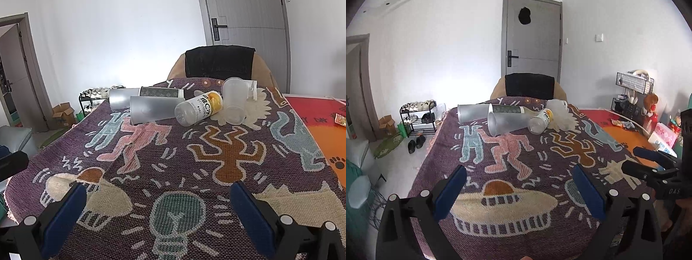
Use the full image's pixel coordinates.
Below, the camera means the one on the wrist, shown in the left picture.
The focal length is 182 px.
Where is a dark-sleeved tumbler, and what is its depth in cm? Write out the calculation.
Position in the image: (162, 92)
Opposite edges: (139, 91), (183, 93)
Size in the image = sqrt((183 - 139)**2 + (93 - 91)**2) = 44 px
Real size ~ 13.5 cm
Distance from the camera = focal length * real size / size in the image = 182 * 13.5 / 44 = 55.8 cm
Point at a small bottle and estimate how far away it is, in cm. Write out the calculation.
Position in the image: (198, 107)
Opposite edges: (194, 97), (203, 119)
Size in the image = sqrt((203 - 194)**2 + (119 - 97)**2) = 24 px
Real size ~ 5.9 cm
Distance from the camera = focal length * real size / size in the image = 182 * 5.9 / 24 = 44.7 cm
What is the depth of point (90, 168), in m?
0.370
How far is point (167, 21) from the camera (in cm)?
164.8
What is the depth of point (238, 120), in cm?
40.7
